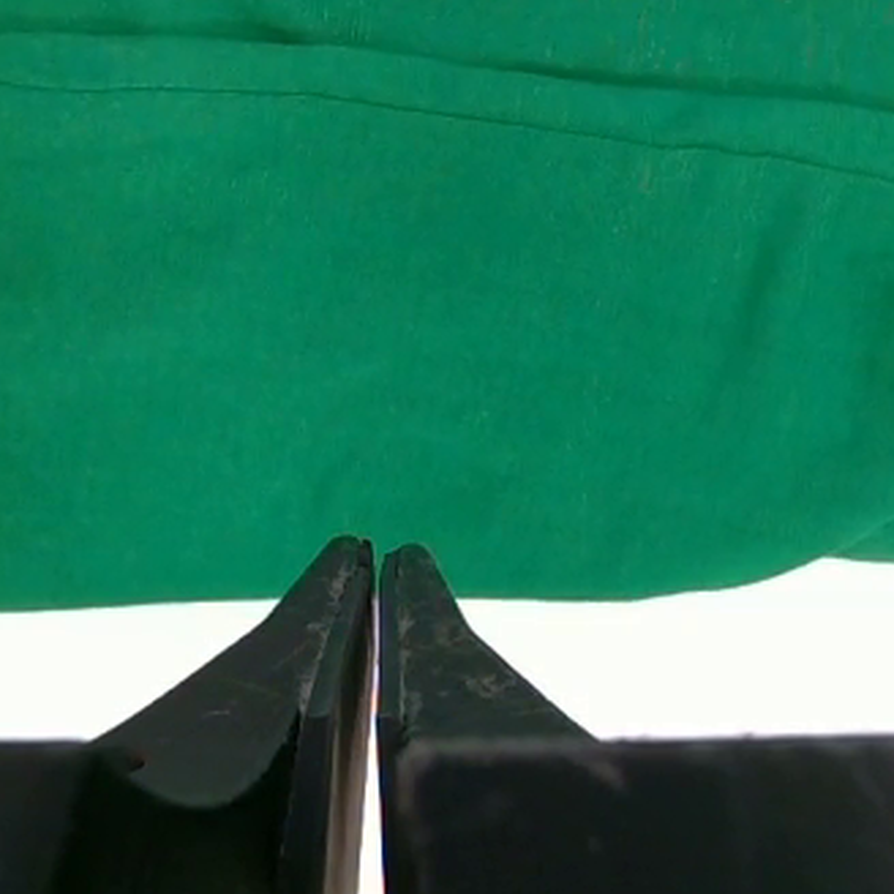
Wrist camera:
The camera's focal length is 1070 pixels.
Query: Please report the left/right offset of the green cloth at x=181, y=205 from the gripper. Give it in metres. No need to be exact.
Result: left: 0.04m
Query: Along the direction of approach, how far does the green cloth at x=181, y=205 lie ahead of the tips? Give it in metres. No need to be exact.
Result: 0.09m
